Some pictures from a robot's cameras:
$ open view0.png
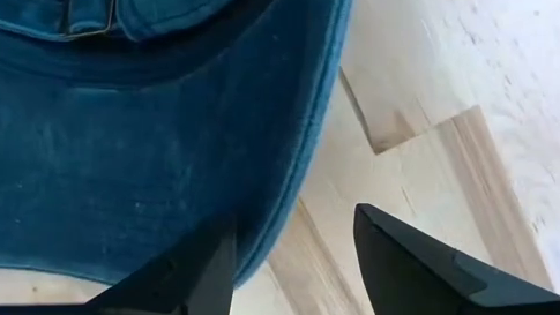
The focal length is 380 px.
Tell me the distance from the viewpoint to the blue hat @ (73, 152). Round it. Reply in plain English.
14 centimetres, roughly.
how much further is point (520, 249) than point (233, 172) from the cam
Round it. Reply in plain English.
Point (520, 249) is 3 centimetres farther back.
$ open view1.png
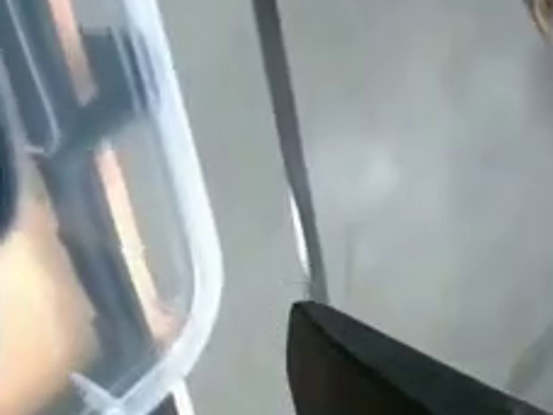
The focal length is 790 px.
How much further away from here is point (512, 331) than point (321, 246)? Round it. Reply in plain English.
99 centimetres farther.
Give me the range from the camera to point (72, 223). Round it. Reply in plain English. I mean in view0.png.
About 14 centimetres from the camera.
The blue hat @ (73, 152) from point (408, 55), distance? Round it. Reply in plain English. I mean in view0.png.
Approximately 13 centimetres.
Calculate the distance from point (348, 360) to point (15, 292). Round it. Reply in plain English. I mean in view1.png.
The distance is about 30 centimetres.
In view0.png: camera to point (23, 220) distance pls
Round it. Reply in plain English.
14 centimetres from the camera.
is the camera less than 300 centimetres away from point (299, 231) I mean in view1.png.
yes
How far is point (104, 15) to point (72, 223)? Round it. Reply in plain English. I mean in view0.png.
8 centimetres or so.
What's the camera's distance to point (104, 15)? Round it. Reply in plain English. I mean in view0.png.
Its depth is about 13 centimetres.
